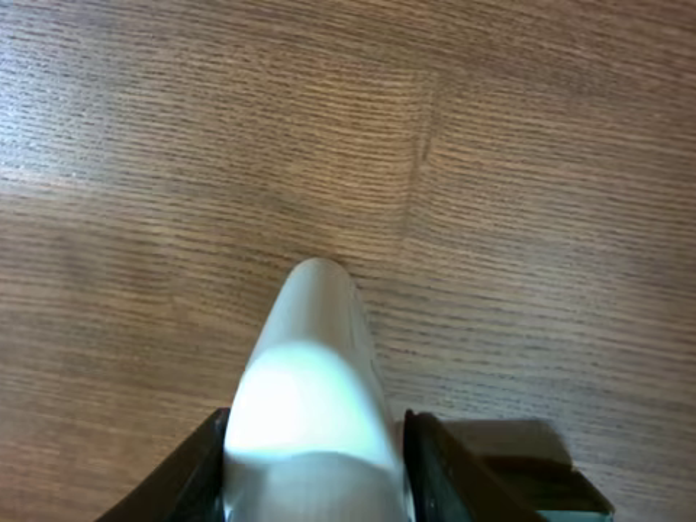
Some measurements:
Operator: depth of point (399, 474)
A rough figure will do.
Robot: 8 cm.
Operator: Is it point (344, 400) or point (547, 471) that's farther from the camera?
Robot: Point (547, 471).
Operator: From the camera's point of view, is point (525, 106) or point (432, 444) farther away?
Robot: Point (525, 106).
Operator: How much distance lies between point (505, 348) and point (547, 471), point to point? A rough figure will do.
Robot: 5 cm.
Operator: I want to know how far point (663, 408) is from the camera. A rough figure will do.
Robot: 18 cm.
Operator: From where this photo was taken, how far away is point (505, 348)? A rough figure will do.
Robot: 17 cm.
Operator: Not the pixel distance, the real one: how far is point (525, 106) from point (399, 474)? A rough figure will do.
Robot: 13 cm.
